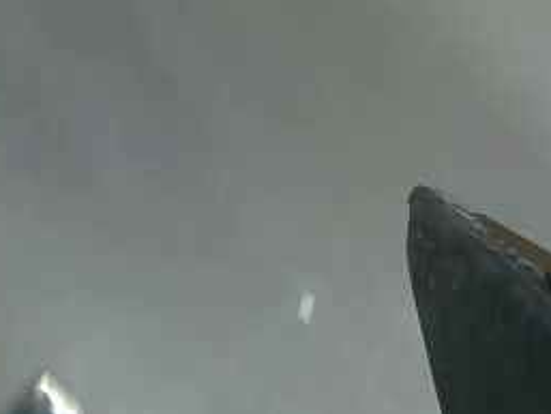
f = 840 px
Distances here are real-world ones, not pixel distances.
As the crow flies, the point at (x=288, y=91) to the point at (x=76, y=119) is 7.6 centimeters.
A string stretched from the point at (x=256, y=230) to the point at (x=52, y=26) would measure 9.9 centimeters.
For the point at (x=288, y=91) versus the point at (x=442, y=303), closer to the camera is the point at (x=442, y=303).
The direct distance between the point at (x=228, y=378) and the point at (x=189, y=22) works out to 12.2 centimeters.
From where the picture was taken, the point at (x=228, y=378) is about 29.2 centimeters away.
